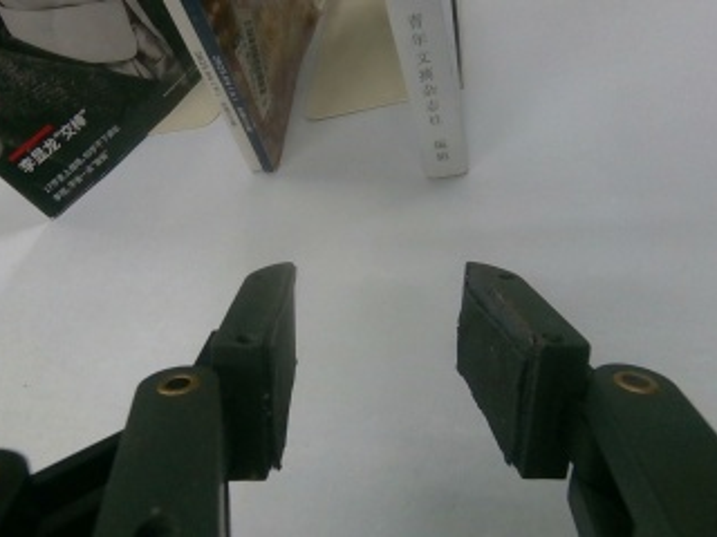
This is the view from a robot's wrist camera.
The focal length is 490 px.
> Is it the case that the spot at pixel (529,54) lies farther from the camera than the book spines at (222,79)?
yes
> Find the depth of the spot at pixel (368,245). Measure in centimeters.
19.8 cm
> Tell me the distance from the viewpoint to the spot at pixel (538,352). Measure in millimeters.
70 mm
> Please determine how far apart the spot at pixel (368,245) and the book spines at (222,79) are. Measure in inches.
3.7 in
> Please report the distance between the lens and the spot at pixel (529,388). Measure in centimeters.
7.3 cm
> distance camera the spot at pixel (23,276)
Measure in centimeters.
26.5 cm
